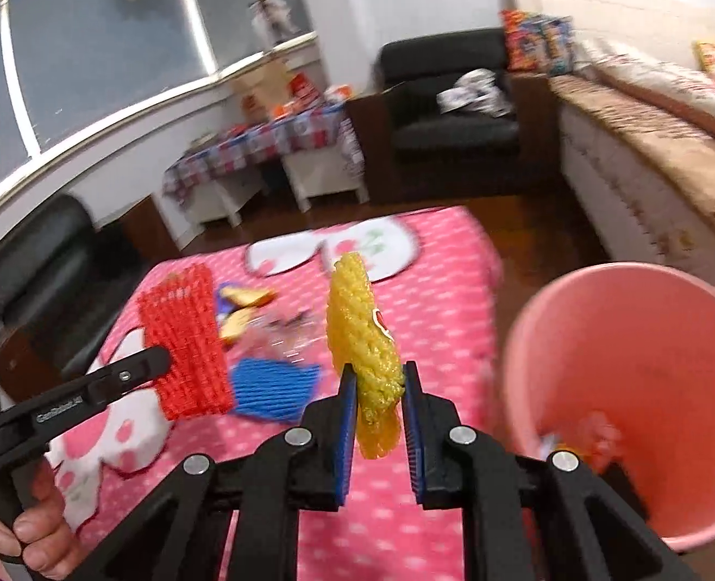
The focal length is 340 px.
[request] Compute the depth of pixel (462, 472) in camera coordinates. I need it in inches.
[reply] 2.7
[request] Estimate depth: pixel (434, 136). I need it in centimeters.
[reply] 129.7
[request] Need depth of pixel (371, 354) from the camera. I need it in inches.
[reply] 4.4
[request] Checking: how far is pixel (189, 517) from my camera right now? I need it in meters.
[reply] 0.051
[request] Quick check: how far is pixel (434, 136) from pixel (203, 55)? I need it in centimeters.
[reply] 209.3
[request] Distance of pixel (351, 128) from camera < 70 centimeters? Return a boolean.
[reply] false
